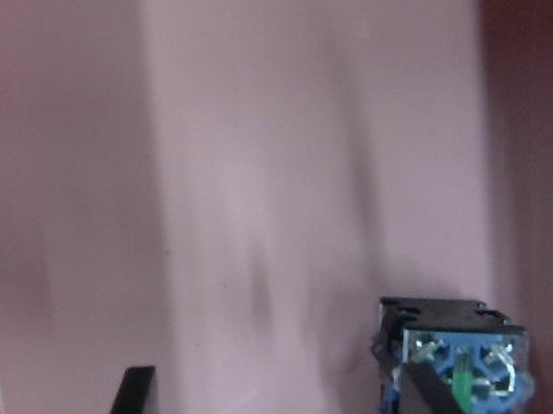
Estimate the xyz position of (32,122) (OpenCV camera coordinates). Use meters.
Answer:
(-0.073, -0.025, 0.179)

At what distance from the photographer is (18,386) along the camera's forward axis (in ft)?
0.633

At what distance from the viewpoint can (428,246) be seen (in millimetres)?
193

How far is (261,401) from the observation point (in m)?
0.198

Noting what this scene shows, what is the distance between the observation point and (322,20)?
180 millimetres

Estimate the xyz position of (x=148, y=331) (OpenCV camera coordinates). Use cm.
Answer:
(-4.0, 3.9, 19.2)

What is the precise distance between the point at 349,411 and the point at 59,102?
5.14 inches

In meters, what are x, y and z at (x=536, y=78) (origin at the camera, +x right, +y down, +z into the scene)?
(0.076, -0.038, 0.186)

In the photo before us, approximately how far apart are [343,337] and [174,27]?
107 millimetres

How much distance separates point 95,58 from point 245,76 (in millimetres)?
44

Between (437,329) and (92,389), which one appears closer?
(437,329)

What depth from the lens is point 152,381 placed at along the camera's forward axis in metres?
0.146

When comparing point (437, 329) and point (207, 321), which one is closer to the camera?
point (437, 329)

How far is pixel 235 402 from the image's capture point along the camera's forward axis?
0.649ft

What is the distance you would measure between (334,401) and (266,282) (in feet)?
0.143

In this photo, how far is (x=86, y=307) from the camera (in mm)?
190

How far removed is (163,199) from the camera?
7.31 inches

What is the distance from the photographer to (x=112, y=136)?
0.596 feet

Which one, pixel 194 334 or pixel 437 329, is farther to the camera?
pixel 194 334

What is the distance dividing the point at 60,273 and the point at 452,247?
120mm

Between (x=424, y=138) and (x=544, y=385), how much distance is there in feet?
0.284
